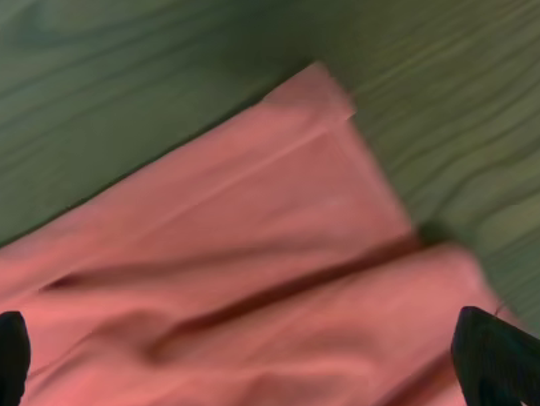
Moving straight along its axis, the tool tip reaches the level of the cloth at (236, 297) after 5.5 in.
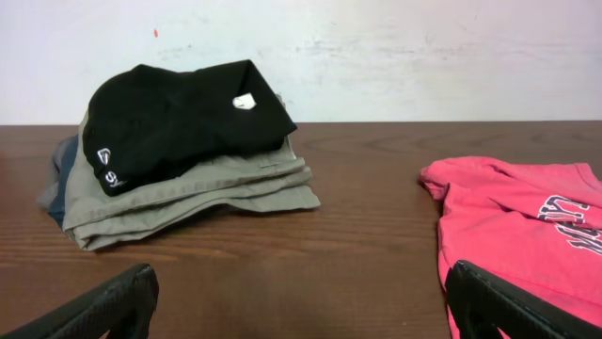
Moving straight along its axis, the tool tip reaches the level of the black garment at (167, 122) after 9.9 in.
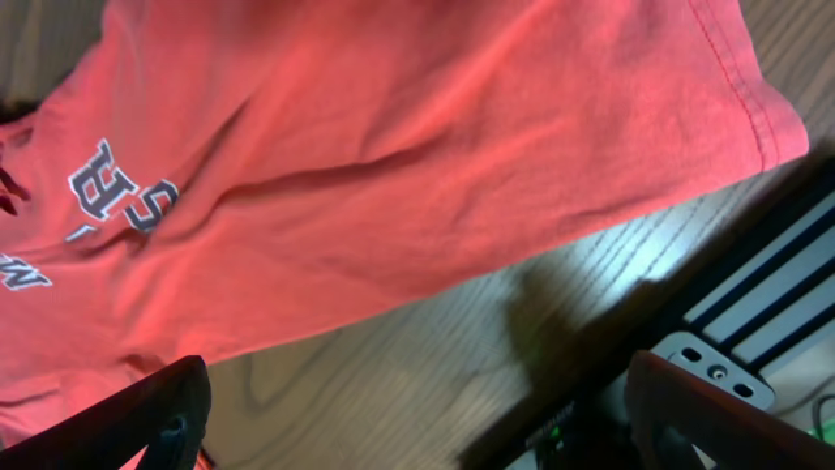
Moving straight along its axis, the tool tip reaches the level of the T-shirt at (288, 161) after 6.8 in.
